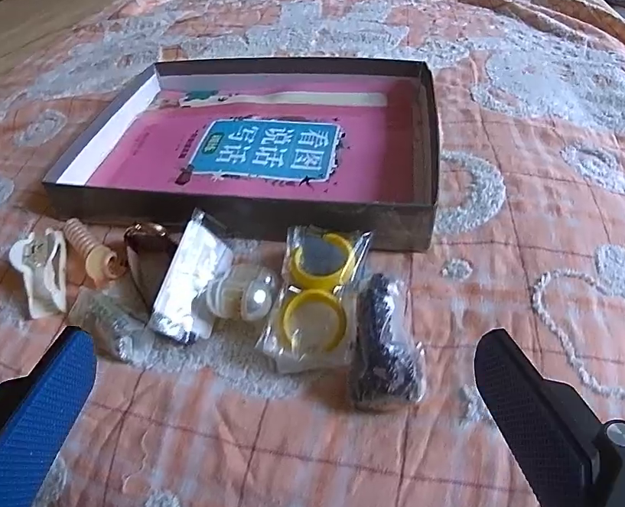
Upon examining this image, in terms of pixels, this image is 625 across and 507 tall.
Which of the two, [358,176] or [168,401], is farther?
[358,176]

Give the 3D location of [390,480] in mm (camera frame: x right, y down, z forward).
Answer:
(40, 115, 215)

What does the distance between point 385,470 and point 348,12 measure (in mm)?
654

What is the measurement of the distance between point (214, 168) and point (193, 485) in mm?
254

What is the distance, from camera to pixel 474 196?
0.34 meters

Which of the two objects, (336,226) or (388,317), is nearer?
(388,317)

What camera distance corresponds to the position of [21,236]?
344 mm

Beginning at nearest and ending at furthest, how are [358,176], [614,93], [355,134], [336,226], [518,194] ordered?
[336,226] < [518,194] < [358,176] < [355,134] < [614,93]

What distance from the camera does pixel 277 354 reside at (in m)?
0.26

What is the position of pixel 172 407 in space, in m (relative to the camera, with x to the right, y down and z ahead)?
(-0.077, 0.089, 0.247)

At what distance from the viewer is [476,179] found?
0.35 metres

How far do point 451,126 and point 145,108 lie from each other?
1.056 ft

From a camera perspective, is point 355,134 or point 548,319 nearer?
point 548,319

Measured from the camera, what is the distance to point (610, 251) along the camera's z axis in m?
0.29

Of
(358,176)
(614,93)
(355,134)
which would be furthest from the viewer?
(614,93)

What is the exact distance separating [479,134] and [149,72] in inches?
13.99

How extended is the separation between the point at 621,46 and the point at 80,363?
0.74 m

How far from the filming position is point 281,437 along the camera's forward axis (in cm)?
23.6

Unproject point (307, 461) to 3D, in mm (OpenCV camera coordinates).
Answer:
(-1, 108, 227)

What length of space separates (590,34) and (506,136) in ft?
1.26

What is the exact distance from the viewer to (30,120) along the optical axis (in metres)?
0.48

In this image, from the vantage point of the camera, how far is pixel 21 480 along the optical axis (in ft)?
0.24

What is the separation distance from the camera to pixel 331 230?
307 mm
